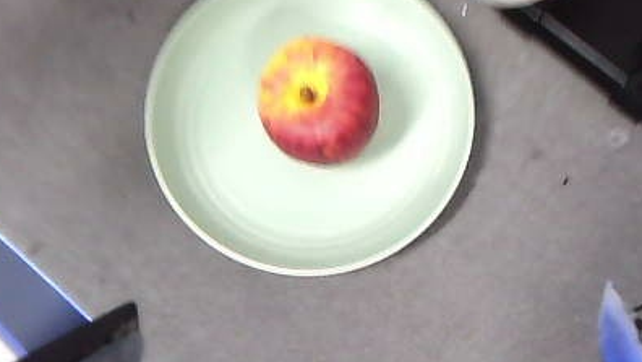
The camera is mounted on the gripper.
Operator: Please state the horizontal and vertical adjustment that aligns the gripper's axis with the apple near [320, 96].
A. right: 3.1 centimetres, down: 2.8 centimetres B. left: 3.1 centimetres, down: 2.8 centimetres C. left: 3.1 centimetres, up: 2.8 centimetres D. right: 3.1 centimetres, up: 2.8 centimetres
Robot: B
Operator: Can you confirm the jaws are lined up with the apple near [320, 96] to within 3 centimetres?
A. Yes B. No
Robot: B
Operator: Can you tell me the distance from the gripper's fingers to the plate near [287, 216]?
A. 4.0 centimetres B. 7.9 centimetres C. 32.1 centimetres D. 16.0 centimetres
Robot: C
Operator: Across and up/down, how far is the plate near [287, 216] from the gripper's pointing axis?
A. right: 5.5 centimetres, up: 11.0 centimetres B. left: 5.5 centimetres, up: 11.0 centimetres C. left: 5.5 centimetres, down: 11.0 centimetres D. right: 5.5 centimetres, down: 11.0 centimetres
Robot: C
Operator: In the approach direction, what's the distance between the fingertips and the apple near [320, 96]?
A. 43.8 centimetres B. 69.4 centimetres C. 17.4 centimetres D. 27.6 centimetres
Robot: D
